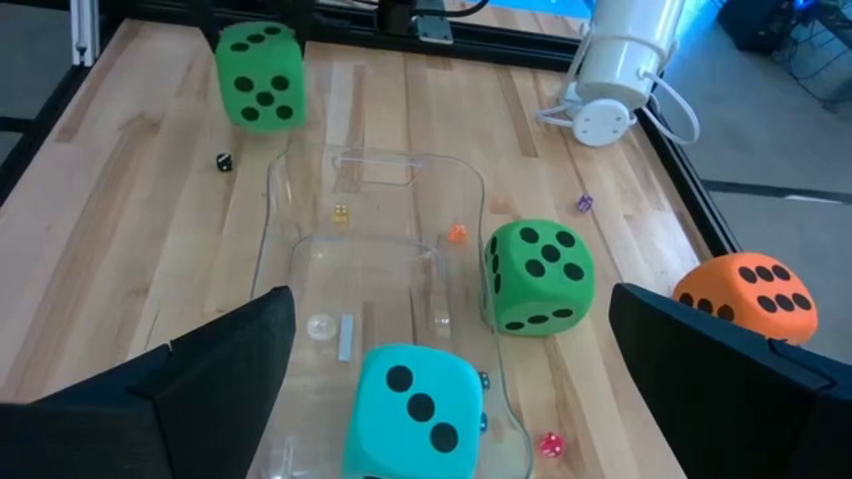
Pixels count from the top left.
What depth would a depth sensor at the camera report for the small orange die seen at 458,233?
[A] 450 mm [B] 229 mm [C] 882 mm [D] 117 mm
[A] 450 mm
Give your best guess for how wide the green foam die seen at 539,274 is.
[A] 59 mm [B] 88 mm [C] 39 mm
[B] 88 mm
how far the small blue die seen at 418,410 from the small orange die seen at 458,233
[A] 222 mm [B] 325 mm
[A] 222 mm
